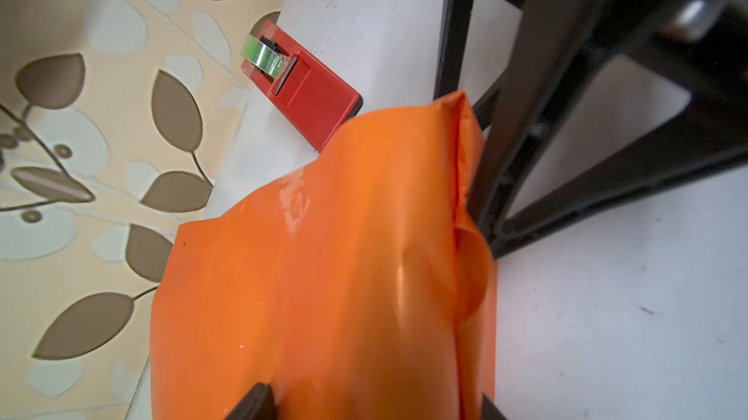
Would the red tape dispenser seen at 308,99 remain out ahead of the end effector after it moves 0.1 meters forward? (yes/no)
Yes.
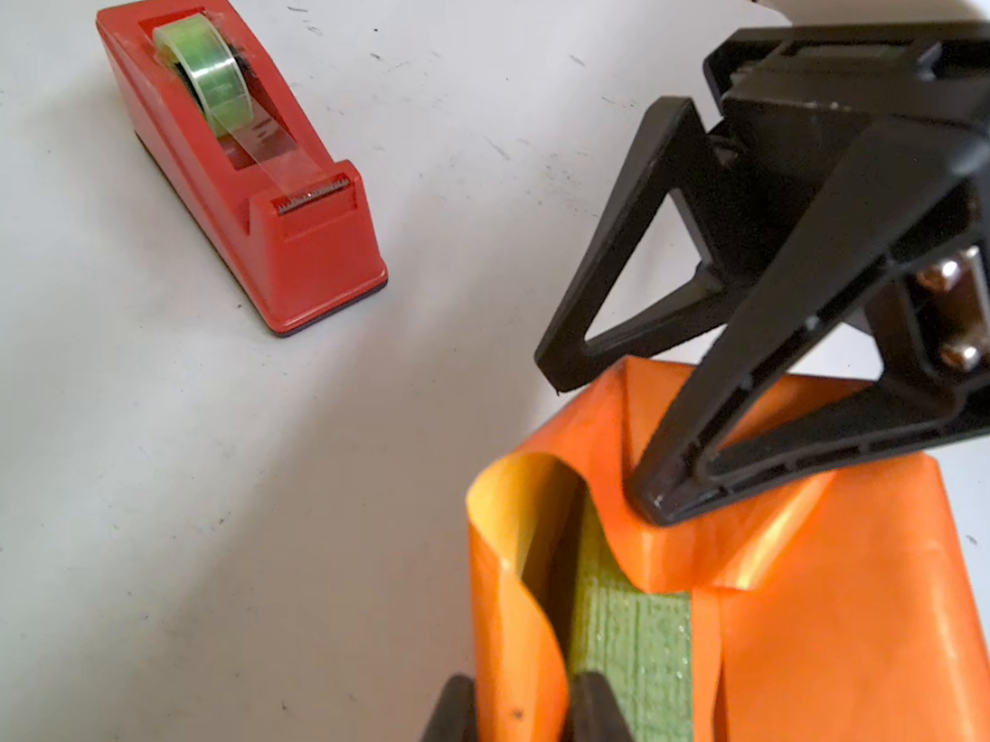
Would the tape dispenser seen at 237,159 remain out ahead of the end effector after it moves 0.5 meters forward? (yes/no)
No.
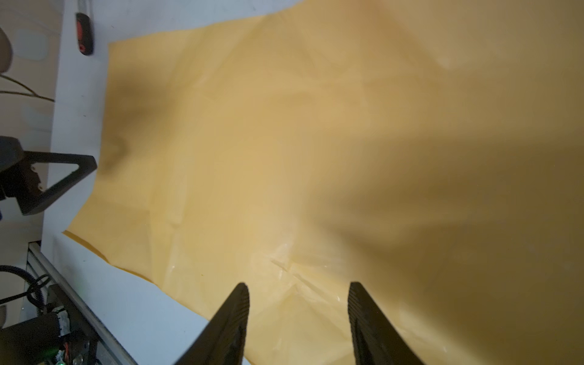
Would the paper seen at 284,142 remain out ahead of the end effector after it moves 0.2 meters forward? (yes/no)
No.
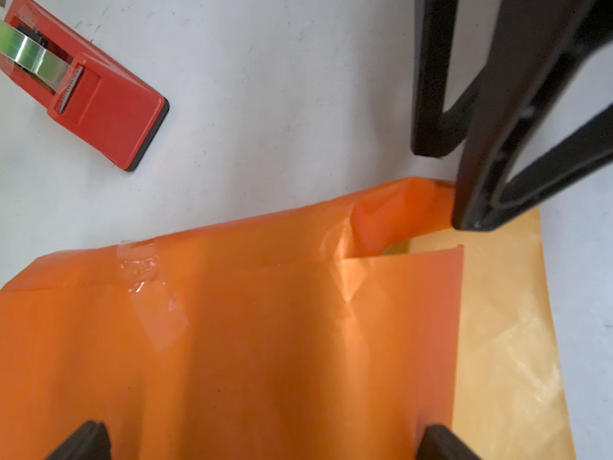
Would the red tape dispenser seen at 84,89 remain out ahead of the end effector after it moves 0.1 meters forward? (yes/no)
Yes.
